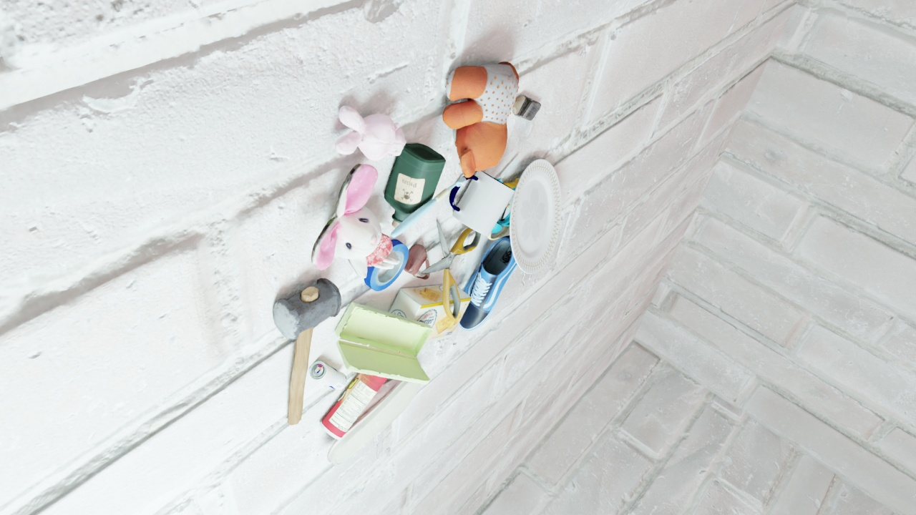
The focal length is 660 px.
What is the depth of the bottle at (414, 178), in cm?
100.6
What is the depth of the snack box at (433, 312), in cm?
131.0
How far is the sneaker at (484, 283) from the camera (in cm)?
140.5
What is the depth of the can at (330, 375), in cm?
115.8
